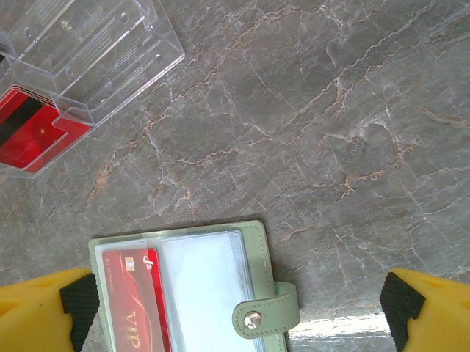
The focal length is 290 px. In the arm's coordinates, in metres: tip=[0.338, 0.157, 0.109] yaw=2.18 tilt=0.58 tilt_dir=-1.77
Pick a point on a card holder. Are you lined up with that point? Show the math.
Card holder: pixel (202, 286)
Where the gripper would land: (300, 224)
Error right in the picture ≈ -0.066 m
Error up in the picture ≈ -0.049 m
Picture right, in the arm's axes = (cos(yaw), sin(yaw)) = (cos(2.18), sin(2.18)) = (-0.572, 0.820)
Picture up, in the arm's axes = (-sin(yaw), cos(yaw)) = (-0.820, -0.572)
Move = error right · picture right + error up · picture up = -0.066 · (-0.572, 0.820) + (-0.049) · (-0.820, -0.572) = (0.078, -0.026) m
New position = tip + move = (0.338, 0.157) + (0.078, -0.026) = (0.416, 0.131) m
Length of the move = √(0.078² + (-0.026)²) = 0.082 m
Lined up (within 0.02 m)? 0.082 ≥ 0.02, so no
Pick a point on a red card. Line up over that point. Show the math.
Red card: pixel (136, 301)
Where the gripper would land: (300, 224)
Error right in the picture ≈ -0.125 m
Error up in the picture ≈ -0.070 m
Picture right, in the arm's axes = (cos(yaw), sin(yaw)) = (cos(2.18), sin(2.18)) = (-0.572, 0.820)
Picture up, in the arm's axes = (-sin(yaw), cos(yaw)) = (-0.820, -0.572)
Move = error right · picture right + error up · picture up = -0.125 · (-0.572, 0.820) + (-0.070) · (-0.820, -0.572) = (0.129, -0.062) m
New position = tip + move = (0.338, 0.157) + (0.129, -0.062) = (0.467, 0.095) m
Length of the move = √(0.129² + (-0.062)²) = 0.143 m
Lined up before moving (within 0.02 m)? 0.143 ≥ 0.02, so no
